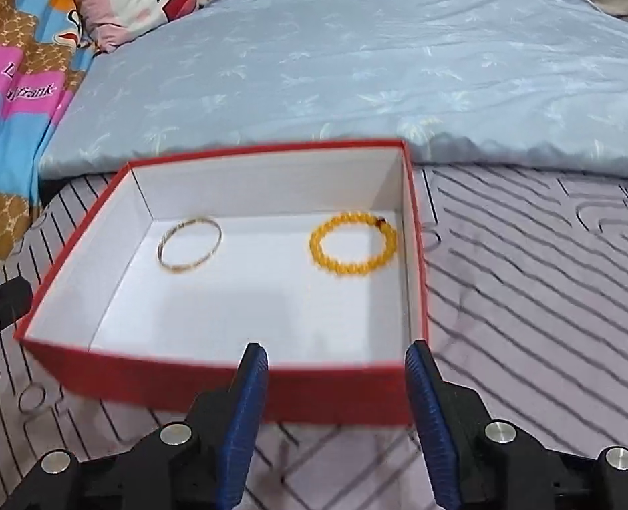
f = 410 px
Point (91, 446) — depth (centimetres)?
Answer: Roughly 21.1 centimetres.
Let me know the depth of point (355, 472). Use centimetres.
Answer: Looks like 18.9 centimetres.
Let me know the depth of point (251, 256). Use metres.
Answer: Roughly 0.310 metres.
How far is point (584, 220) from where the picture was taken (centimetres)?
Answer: Point (584, 220) sits about 28.8 centimetres away.
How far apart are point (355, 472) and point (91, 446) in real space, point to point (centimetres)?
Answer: My estimate is 16.1 centimetres.
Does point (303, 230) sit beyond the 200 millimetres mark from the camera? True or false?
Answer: True
